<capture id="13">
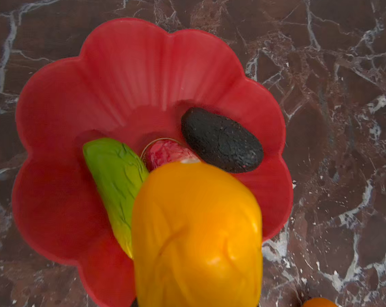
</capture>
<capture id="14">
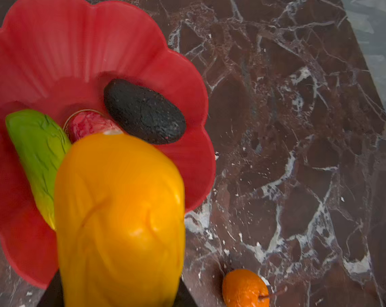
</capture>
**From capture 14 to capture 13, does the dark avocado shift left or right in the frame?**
right

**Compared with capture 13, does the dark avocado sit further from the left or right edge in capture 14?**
right

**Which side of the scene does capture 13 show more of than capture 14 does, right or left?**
left

